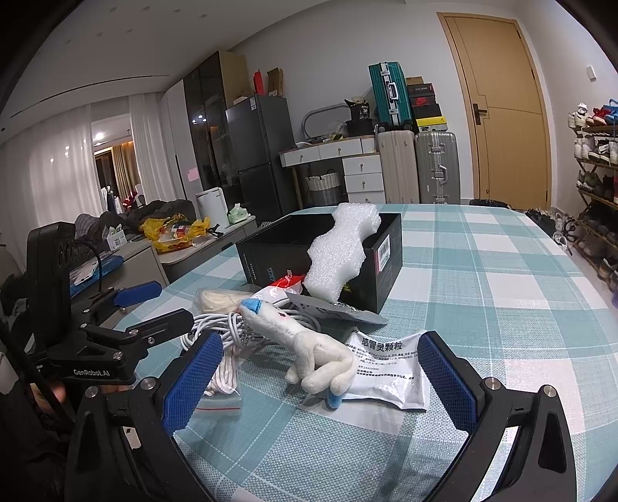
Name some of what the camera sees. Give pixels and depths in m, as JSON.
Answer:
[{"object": "white sachet", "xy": [390, 371], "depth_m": 0.158}, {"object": "open black box", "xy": [385, 273], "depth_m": 0.236}, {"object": "white plush toy", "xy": [309, 348], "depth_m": 0.141}]

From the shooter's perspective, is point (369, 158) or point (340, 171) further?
point (340, 171)

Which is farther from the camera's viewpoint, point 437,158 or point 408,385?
point 437,158

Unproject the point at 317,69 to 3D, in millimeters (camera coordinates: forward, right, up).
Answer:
(1901, -35, 2146)

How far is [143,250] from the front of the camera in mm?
644

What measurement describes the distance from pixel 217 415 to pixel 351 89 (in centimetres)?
264.4

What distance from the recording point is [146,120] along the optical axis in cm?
227.7

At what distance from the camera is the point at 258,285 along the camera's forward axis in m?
0.30

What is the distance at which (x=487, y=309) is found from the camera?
7.77 inches

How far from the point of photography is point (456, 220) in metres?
0.45

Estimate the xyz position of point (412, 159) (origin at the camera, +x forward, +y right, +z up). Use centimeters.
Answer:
(165.8, 73.5, 86.6)

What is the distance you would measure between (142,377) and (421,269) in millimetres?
362

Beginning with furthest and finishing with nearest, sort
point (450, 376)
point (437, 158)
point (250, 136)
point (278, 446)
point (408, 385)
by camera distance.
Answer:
1. point (250, 136)
2. point (437, 158)
3. point (408, 385)
4. point (278, 446)
5. point (450, 376)

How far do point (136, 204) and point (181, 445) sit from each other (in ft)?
14.66

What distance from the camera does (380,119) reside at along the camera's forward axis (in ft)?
5.42

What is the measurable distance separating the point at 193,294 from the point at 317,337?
0.28 m

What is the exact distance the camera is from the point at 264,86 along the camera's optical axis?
2159 mm

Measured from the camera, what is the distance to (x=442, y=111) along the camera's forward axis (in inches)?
65.46
